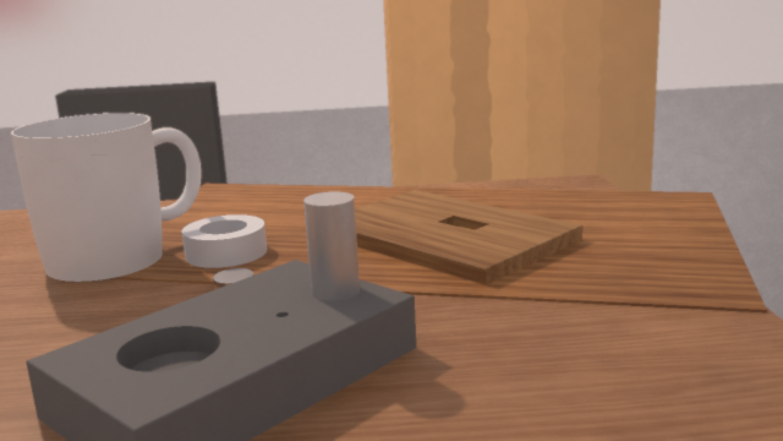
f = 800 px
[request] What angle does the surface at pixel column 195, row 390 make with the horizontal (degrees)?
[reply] 0 deg
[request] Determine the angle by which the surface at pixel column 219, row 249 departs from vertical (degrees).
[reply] 0 deg
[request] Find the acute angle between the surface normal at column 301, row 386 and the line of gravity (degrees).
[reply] 90 deg
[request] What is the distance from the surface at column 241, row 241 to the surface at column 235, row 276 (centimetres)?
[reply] 3.0 centimeters
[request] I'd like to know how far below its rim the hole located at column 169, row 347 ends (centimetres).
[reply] 1.3 centimeters
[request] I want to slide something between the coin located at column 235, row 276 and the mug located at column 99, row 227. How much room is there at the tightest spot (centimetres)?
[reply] 5.5 centimeters
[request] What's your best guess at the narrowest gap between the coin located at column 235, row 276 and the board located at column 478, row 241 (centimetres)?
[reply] 7.6 centimeters
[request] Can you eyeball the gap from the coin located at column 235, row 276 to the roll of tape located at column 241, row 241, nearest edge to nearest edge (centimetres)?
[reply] 1.0 centimeters
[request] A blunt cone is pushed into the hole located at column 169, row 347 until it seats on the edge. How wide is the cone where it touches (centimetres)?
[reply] 4.4 centimeters
